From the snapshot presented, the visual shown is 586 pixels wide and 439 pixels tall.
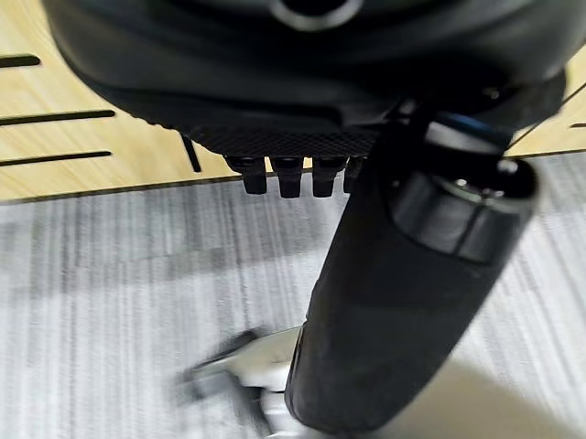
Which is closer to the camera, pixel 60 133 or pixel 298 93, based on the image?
pixel 298 93

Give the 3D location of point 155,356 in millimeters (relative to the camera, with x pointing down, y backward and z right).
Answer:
(242, -537, -289)

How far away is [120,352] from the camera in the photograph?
0.531 meters

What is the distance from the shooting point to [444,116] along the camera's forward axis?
51 mm

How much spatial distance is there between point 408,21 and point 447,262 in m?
0.038

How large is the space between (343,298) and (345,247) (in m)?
0.012

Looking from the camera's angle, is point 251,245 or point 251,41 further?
point 251,245

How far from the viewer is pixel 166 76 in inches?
1.97

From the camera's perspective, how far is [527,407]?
0.540 ft

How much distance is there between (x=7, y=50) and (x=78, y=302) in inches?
17.77

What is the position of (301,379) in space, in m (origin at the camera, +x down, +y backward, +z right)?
(0.047, -0.088, -0.001)

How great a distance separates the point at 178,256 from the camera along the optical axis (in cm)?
60.0

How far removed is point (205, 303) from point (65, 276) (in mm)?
282

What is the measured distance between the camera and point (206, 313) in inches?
22.53

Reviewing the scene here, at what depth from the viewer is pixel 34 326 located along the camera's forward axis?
525 mm

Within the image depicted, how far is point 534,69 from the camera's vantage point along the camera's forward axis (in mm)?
45

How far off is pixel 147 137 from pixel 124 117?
52 mm

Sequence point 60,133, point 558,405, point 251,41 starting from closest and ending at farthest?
point 251,41, point 60,133, point 558,405

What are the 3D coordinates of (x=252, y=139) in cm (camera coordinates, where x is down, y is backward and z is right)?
(-2.5, -7.5, -1.4)

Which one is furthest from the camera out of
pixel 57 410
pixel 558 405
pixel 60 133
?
pixel 558 405

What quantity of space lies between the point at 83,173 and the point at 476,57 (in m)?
0.620

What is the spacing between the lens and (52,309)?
0.538 metres

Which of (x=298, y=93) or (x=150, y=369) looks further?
(x=150, y=369)
